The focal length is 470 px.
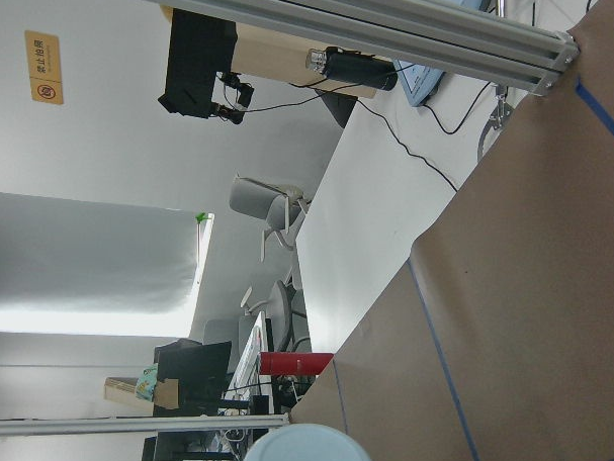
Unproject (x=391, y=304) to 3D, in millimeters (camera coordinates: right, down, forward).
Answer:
(159, 140, 878)

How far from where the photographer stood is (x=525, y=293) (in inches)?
22.51

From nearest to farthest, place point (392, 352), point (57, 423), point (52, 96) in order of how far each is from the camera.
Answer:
point (392, 352)
point (57, 423)
point (52, 96)

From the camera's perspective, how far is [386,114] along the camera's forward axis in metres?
1.205

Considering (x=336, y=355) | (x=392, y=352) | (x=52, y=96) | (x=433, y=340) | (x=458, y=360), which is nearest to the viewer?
(x=458, y=360)

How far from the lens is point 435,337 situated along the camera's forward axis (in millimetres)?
741

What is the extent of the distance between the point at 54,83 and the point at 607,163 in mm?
2738

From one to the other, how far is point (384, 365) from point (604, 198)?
20.43 inches

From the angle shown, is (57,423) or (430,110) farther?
(57,423)

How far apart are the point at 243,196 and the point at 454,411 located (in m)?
2.116

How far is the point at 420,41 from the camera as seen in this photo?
1.586 feet

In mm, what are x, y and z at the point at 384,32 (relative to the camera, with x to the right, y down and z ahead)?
(78, -199, 470)

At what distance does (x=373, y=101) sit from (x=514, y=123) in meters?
0.710

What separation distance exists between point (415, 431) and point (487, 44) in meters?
0.595

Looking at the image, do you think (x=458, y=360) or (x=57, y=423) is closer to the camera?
(x=458, y=360)

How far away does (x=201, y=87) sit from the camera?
120.1 centimetres

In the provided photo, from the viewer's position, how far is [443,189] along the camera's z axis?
93.6 cm

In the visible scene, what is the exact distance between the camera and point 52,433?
3.908ft

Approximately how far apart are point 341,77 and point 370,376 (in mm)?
698

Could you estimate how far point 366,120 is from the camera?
1.316 m

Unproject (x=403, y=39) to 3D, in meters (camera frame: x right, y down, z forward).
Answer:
(0.098, -0.195, 0.479)

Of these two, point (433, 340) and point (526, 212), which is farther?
point (433, 340)

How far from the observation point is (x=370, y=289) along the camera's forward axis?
1.193 metres
